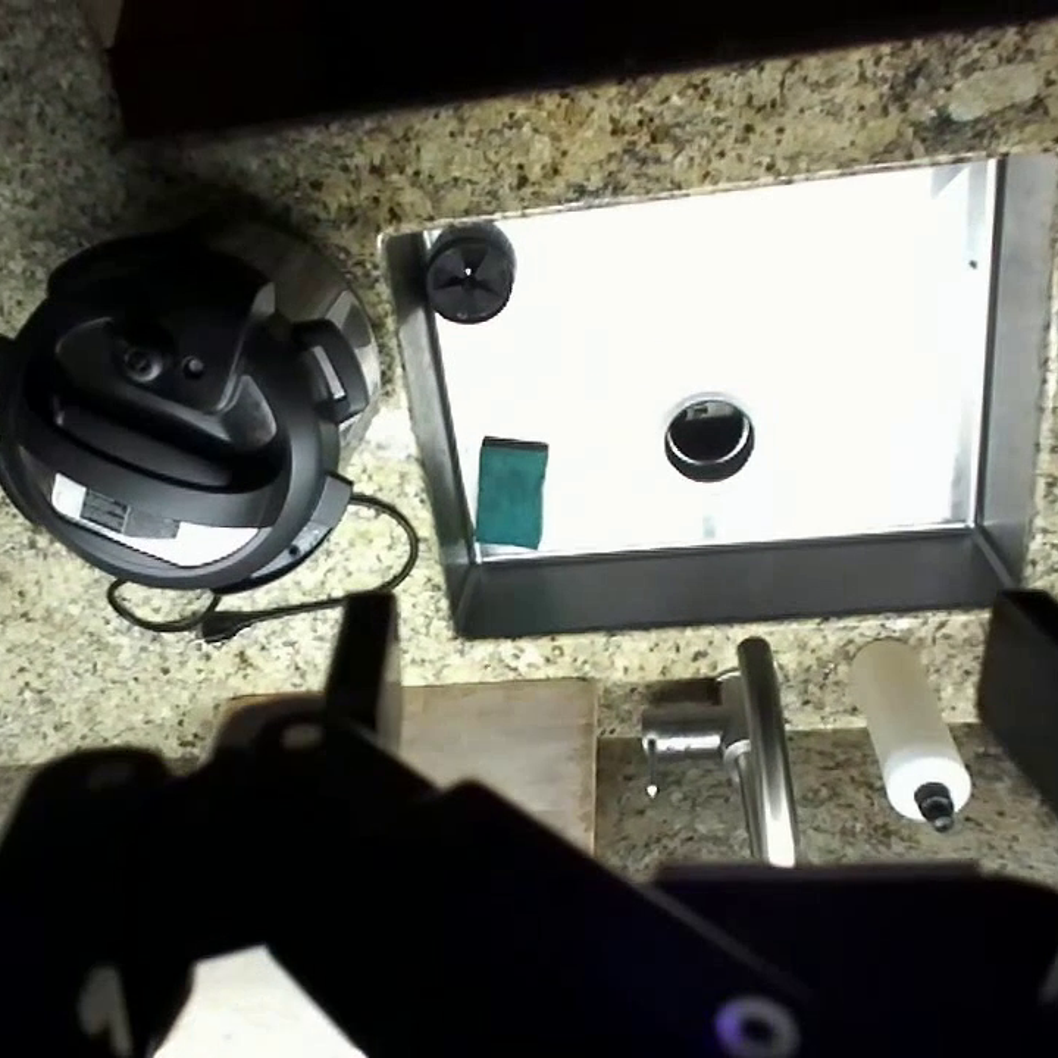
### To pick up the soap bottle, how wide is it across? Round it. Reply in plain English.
Something like 6cm.

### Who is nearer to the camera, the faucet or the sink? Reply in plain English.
The faucet.

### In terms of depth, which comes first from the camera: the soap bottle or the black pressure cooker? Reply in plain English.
The black pressure cooker is in front.

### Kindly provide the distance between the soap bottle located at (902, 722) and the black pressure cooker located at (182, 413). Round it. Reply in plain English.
Just about 63cm.

